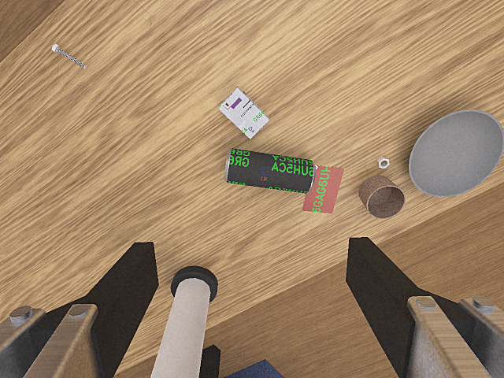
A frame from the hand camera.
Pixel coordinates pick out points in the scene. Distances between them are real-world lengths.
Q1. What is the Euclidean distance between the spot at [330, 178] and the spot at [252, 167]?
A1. 14.5 centimetres

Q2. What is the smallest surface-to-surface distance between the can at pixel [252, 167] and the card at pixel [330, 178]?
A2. 0.5 centimetres

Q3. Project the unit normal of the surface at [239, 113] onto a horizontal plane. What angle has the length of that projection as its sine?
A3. 0 degrees

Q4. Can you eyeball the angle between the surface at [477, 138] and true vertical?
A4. 62 degrees

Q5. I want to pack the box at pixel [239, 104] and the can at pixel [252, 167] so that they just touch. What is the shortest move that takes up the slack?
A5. 1.7 centimetres

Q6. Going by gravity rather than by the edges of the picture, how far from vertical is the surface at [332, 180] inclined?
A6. 90 degrees

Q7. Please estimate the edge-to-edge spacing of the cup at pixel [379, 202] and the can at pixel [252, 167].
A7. 9.2 centimetres

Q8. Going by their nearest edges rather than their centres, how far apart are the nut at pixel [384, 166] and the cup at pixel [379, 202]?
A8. 1.5 centimetres

